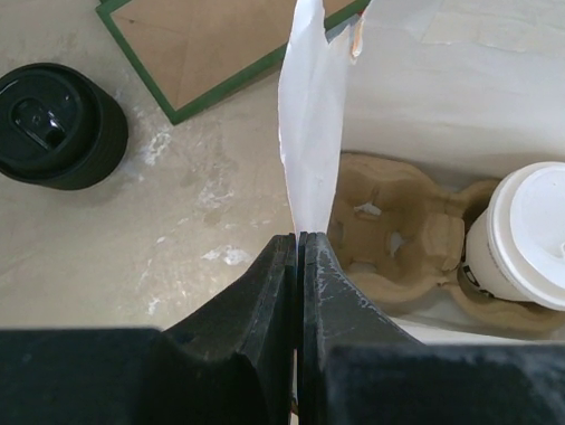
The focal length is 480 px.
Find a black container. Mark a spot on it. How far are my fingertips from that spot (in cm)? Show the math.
Where the fingertips would meet: pixel (301, 242), depth ~ 14.8 cm
Black container: pixel (51, 122), depth ~ 33.1 cm
Forward = object depth - fingertip depth = 33.1 - 14.8 = 18.3 cm
Right of the fingertips ~ -18.3 cm
Down from the fingertips ~ -5.2 cm
Total distance = sqrt(forward**2 + right**2 + down**2) = sqrt(18.3**2 + (-18.3)**2 + (-5.2)**2) = 26.4 cm
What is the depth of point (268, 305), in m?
0.09
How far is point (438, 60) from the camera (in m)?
0.21
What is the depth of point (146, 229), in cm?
38.5
